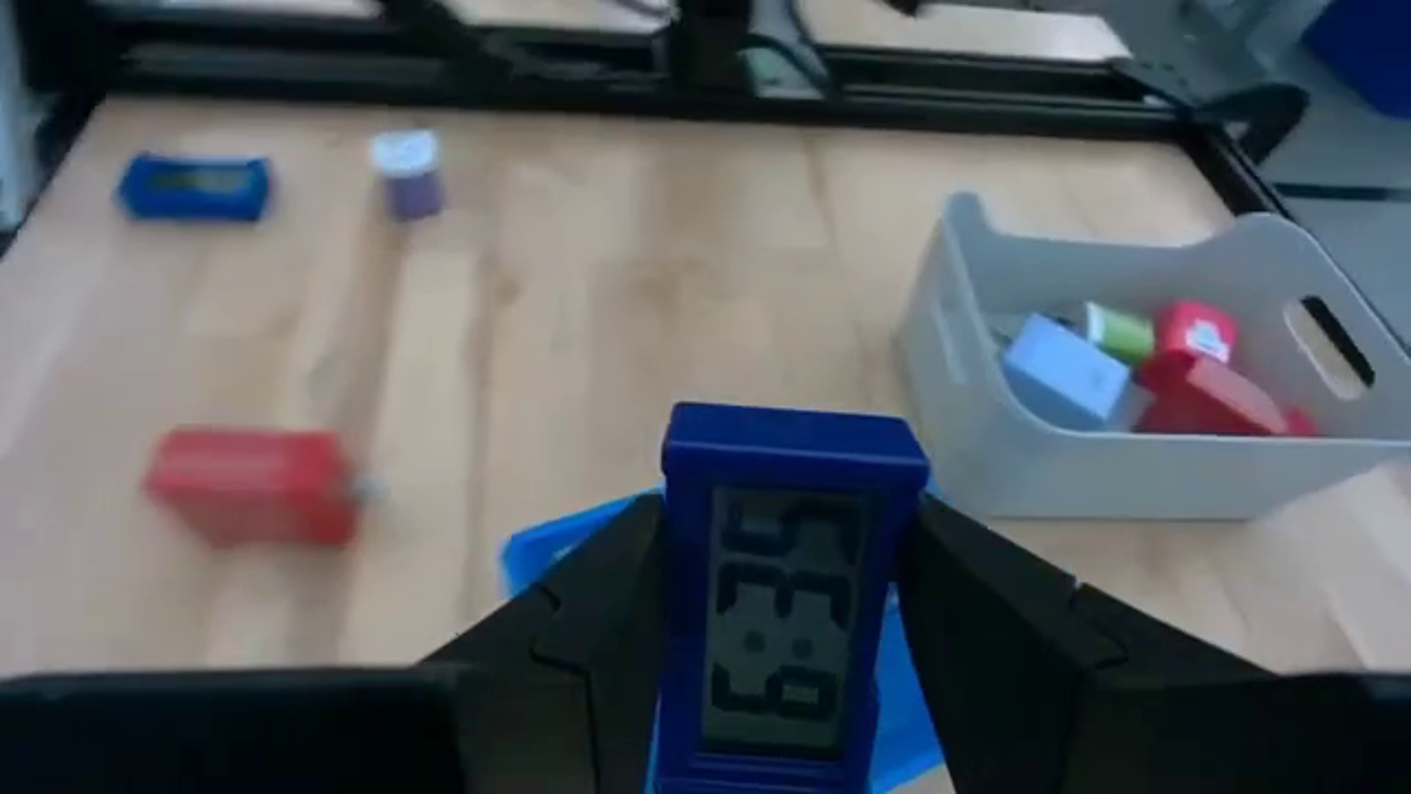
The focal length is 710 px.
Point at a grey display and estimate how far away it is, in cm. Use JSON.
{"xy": [785, 532], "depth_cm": 9.4}
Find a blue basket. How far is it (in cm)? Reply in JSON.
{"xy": [909, 748], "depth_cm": 21.6}
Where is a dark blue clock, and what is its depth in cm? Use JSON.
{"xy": [796, 484], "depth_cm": 9.2}
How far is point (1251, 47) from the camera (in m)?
2.479
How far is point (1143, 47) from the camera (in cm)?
249.7
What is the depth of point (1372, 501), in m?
0.362
